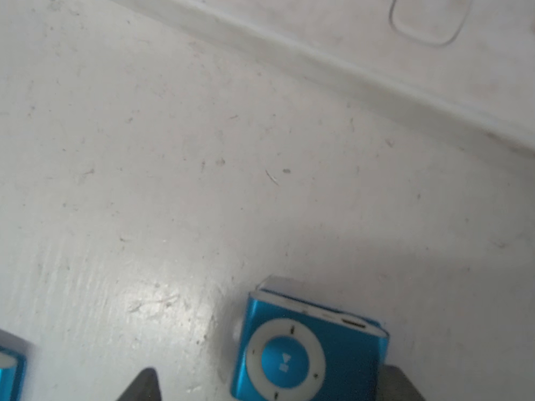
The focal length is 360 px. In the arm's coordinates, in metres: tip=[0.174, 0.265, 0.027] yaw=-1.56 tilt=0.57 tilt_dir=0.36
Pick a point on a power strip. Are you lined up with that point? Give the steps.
Power strip: pixel (433, 27)
Spot straight below the gripper: (247, 383)
Gap right in the picture: about 0.043 m
Gap up in the picture: about 0.081 m
Picture right, in the arm's axes = (cos(yaw), sin(yaw)) = (cos(-1.56), sin(-1.56)) = (0.011, -1.000)
Picture up, in the arm's axes = (-sin(yaw), cos(yaw)) = (1.000, 0.011)
Move = gap right * picture right + gap up * picture up = 0.043 * (0.011, -1.000) + 0.081 * (1.000, 0.011) = (0.081, -0.042) m
New position = tip + move = (0.174, 0.265) + (0.081, -0.042) = (0.255, 0.223) m
Distance to move = sqrt(0.081^2 + (-0.042)^2) = 0.091 m
Lined up (within 0.02 m)? 0.091 >= 0.02, so no
